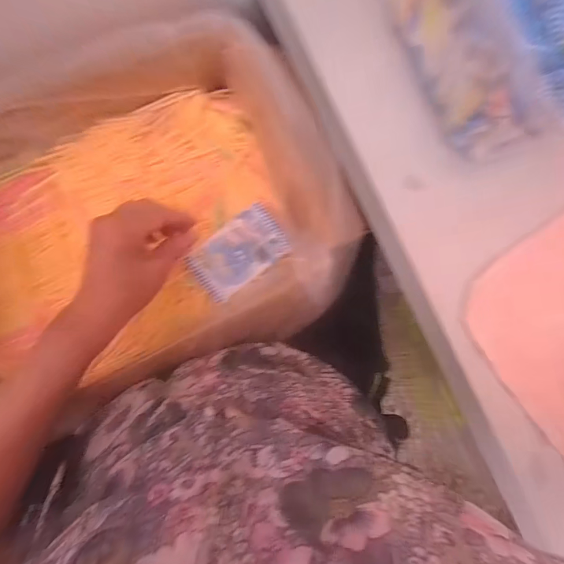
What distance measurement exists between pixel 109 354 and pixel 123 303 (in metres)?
0.134

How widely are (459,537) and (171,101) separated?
465 mm

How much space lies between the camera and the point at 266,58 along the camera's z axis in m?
0.304

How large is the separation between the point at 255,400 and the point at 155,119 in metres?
0.325

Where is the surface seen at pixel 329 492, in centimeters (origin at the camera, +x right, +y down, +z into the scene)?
(2.9, 12.8, 19.5)

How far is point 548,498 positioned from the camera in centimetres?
32.7

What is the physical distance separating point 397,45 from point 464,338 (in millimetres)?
319

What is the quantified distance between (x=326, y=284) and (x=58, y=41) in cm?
38.5

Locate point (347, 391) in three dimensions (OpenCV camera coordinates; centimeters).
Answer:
(7.4, 12.4, 36.3)

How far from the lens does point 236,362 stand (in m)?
0.339

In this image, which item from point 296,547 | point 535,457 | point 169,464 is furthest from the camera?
point 535,457

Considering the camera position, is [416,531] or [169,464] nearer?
[416,531]

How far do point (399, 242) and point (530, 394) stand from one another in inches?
8.31

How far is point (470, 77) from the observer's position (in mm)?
277

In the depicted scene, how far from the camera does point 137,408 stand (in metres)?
0.281

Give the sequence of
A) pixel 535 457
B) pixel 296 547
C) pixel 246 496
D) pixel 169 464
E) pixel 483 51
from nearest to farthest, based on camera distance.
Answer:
1. pixel 296 547
2. pixel 246 496
3. pixel 169 464
4. pixel 483 51
5. pixel 535 457

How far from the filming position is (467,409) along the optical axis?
354 mm

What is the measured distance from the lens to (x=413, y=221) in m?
0.336

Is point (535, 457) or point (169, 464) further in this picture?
point (535, 457)

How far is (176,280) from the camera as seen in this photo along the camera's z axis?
355mm

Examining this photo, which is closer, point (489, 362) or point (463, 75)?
point (463, 75)

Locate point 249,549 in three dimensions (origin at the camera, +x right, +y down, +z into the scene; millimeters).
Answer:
(-17, 143, 171)

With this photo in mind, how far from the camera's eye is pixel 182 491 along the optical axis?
7.77 inches
